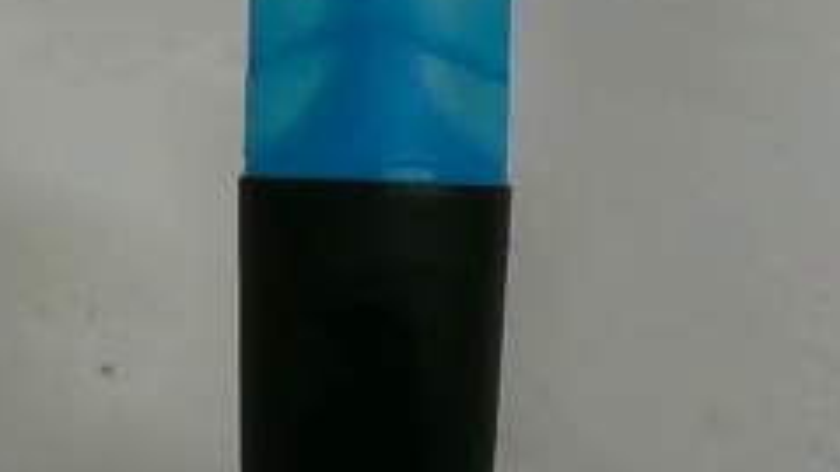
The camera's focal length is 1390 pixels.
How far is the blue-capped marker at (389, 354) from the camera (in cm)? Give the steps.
Physical size ≈ 2.5 cm
Endpoints: (244, 352), (499, 356)
Size in pixels = √((499 − 244)² + (356 − 352)²) = 255 px
Depth = focal length × physical size / size in pixels = 1390 × 2.5 / 255 = 13.6 cm
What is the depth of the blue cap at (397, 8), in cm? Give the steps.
Physical size ≈ 2.5 cm
Endpoints: (249, 4), (508, 12)
Size in pixels = √((508 − 249)² + (12 − 4)²) = 259 px
Depth = focal length × physical size / size in pixels = 1390 × 2.5 / 259 = 13.4 cm
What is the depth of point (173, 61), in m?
0.254
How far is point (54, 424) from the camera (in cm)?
26.6
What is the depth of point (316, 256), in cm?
13.3
